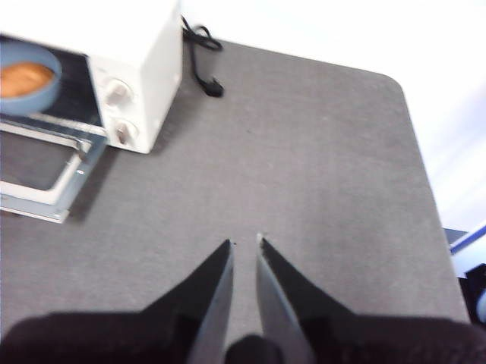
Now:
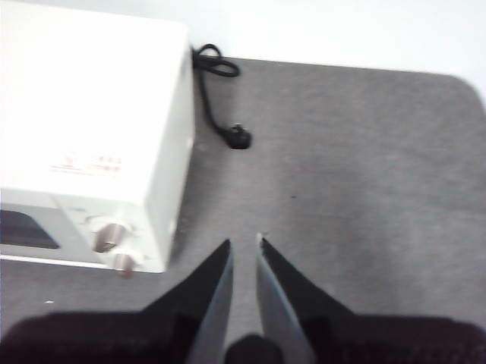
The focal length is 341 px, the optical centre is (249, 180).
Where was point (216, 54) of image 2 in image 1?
[206, 35]
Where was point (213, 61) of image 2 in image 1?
[202, 39]
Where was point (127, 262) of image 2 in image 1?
[126, 129]
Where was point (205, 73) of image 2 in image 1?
[195, 45]
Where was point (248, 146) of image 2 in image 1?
[220, 96]
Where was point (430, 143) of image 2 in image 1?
[356, 114]
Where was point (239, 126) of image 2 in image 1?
[216, 79]
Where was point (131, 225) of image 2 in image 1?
[134, 89]
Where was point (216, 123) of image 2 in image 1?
[198, 76]
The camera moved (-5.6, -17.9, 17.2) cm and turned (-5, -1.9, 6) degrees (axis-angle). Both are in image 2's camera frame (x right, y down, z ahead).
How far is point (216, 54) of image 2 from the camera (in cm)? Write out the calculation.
Match in image 1: (206, 35)
Lens distortion: small
Without the rotation = (206, 35) rotated by (5, 1.9, -6) degrees = (199, 4)
Shift in y = 4 − 54 = -50 px
Pixels from centre = 4 − 180 = -176 px
Depth = (focal length × move down − pixels from centre × move ahead) ÷ shift = (341 × (-17.9) − (-176) × 17.2) ÷ (-50) = (-6103.9 − (-3027.2)) ÷ (-50) = -3076.7 ÷ (-50) = 61.5 cm
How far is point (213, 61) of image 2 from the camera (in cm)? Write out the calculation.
Match in image 1: (202, 39)
Lens distortion: small
Without the rotation = (202, 39) rotated by (5, 1.9, -6) degrees = (195, 9)
Shift in y = 9 − 61 = -52 px
Pixels from centre = 9 − 180 = -171 px
Depth = (focal length × move down − pixels from centre × move ahead) ÷ shift = (341 × (-17.9) − (-171) × 17.2) ÷ (-52) = (-6103.9 − (-2941.2)) ÷ (-52) = -3162.7 ÷ (-52) = 60.8 cm
